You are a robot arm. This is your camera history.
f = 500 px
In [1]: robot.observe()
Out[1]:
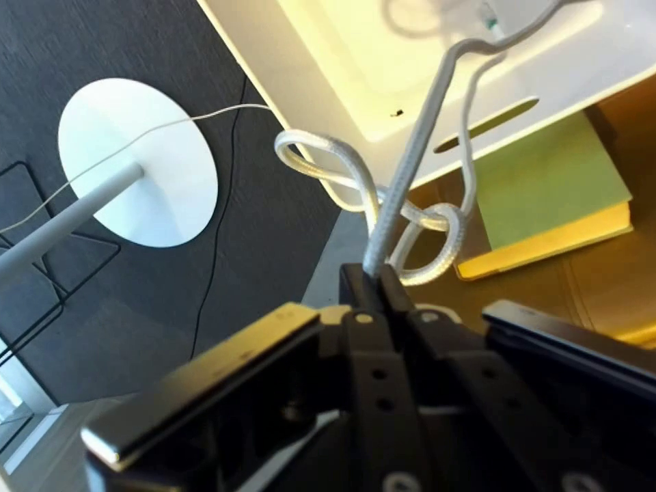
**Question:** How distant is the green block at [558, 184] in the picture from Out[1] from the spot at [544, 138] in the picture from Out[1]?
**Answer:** 5.6 centimetres

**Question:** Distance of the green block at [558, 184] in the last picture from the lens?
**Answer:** 45.0 centimetres

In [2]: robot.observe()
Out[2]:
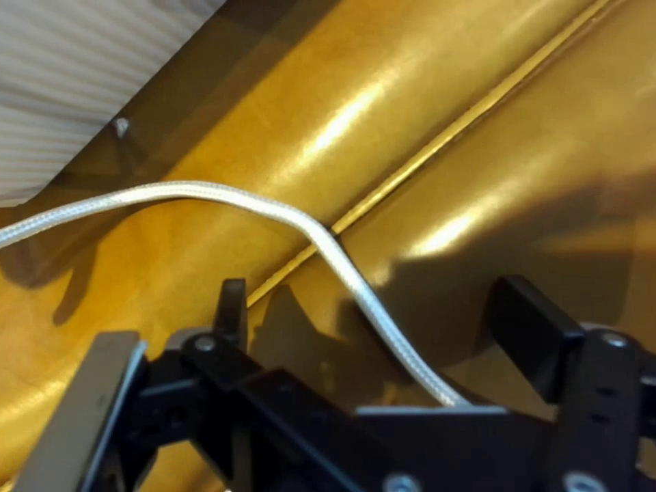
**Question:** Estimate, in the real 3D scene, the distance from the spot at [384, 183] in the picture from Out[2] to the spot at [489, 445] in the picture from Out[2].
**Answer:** 11.8 centimetres

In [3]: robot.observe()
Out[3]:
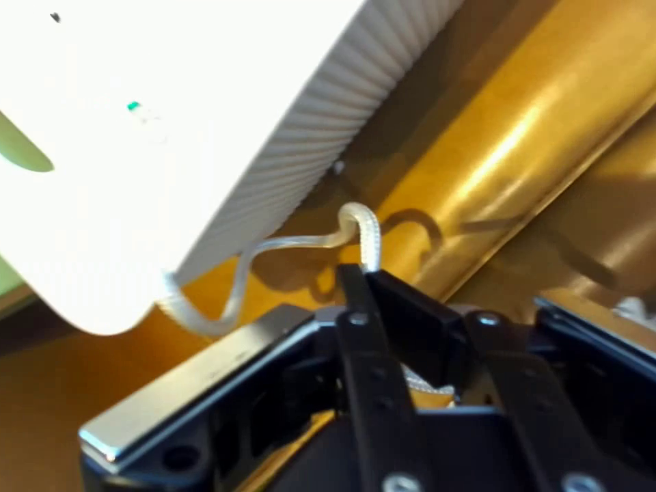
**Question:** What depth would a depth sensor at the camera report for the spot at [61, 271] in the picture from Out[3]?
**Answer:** 17.5 centimetres

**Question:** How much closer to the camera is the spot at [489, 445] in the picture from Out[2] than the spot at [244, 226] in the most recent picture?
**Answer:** 12.8 centimetres

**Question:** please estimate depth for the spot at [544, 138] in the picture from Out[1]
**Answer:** 48.2 centimetres

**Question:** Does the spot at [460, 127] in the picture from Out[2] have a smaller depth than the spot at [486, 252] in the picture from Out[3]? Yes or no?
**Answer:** Yes

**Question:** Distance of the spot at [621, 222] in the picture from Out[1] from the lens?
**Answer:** 41.9 centimetres

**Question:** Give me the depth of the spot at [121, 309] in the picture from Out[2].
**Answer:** 20.8 centimetres

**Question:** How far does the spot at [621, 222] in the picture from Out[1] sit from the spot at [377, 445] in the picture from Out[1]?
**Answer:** 40.9 centimetres

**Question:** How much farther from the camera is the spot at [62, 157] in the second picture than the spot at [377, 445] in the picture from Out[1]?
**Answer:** 13.5 centimetres

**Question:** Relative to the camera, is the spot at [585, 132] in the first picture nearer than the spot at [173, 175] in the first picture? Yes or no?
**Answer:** Yes

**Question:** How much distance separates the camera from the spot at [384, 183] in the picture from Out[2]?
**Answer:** 19.1 centimetres

